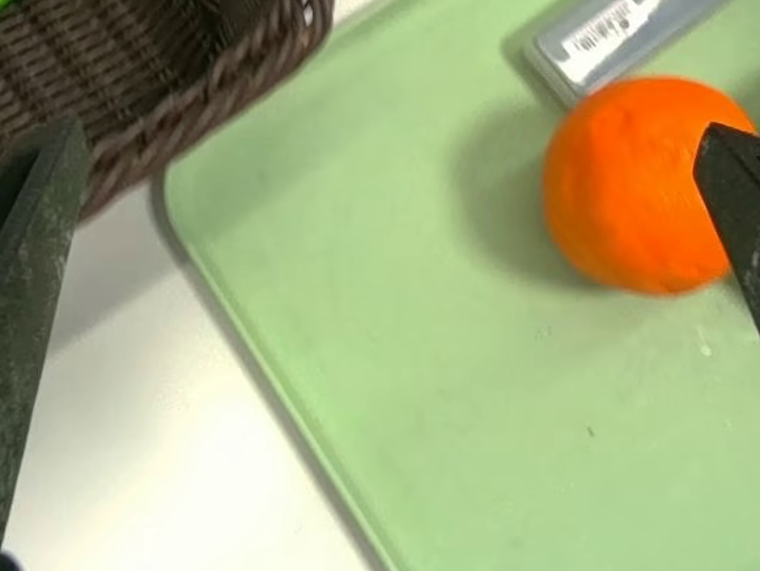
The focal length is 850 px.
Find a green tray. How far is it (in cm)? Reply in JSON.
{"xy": [542, 415], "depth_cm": 31.4}
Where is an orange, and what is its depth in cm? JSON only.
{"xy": [629, 223], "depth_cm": 26.0}
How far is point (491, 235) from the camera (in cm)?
32.9
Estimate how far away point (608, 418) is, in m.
0.31
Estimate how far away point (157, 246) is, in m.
0.34
